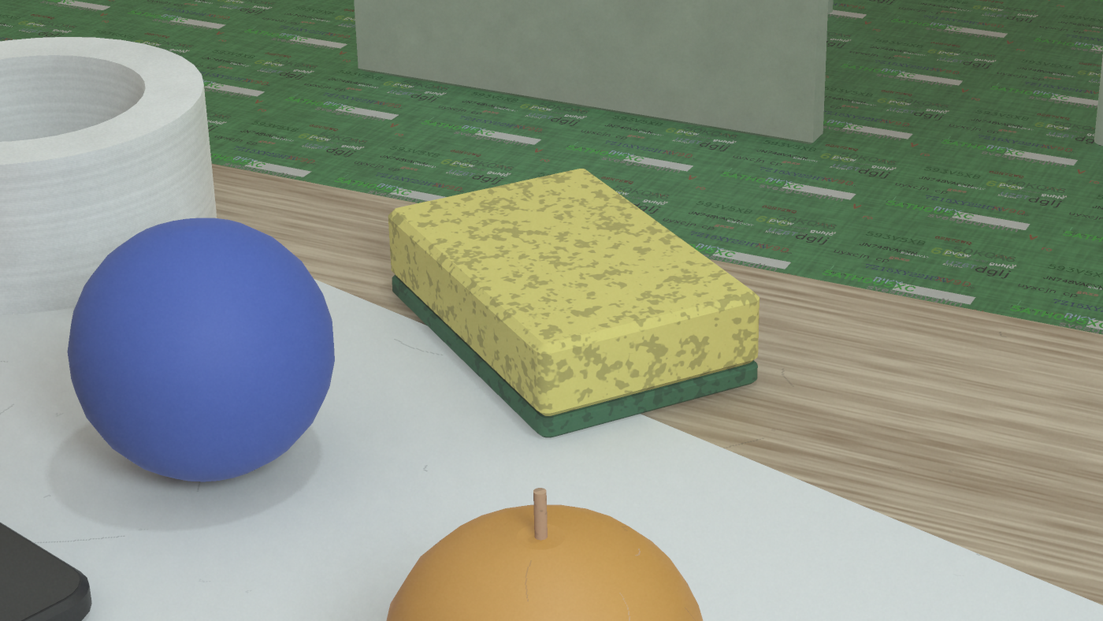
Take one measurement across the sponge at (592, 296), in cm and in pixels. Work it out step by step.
Physical span ≈ 8.6 cm
Edge pixels: (433, 331), (721, 269)
Span in the image = √((721 − 433)² + (331 − 269)²) = 295 px
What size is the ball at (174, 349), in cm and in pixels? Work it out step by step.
Physical span ≈ 6.5 cm
Edge pixels: (68, 349), (333, 349)
Span in the image = 333 − 68 = 265 px
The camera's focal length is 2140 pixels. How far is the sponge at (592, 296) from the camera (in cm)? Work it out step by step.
Depth = focal length × physical span ÷ span in the image = 2140 × 8.6 ÷ 295 = 62.4 cm
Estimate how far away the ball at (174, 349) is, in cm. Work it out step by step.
Depth = focal length × physical span ÷ span in the image = 2140 × 6.5 ÷ 265 = 52.5 cm
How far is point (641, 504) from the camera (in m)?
0.534
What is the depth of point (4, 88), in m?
0.702
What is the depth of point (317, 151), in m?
2.384
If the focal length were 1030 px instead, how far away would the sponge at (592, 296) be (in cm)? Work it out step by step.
Depth = focal length × physical span ÷ span in the image = 1030 × 8.6 ÷ 295 = 30.0 cm
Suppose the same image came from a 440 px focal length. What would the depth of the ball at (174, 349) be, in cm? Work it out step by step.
Depth = focal length × physical span ÷ span in the image = 440 × 6.5 ÷ 265 = 10.8 cm
